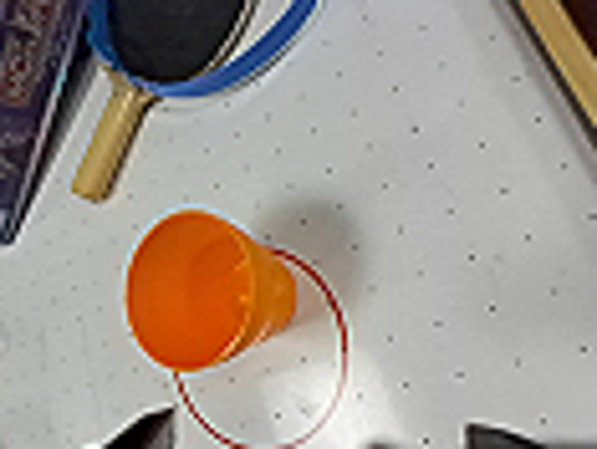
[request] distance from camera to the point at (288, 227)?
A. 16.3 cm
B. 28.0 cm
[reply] B
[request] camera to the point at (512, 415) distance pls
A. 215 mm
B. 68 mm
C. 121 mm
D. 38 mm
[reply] A
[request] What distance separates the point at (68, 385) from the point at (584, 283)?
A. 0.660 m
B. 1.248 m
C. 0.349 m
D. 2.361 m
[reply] C
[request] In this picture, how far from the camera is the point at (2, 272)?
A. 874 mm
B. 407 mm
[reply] B
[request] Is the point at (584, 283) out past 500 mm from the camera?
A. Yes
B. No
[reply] B
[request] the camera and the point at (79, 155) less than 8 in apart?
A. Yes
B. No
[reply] B
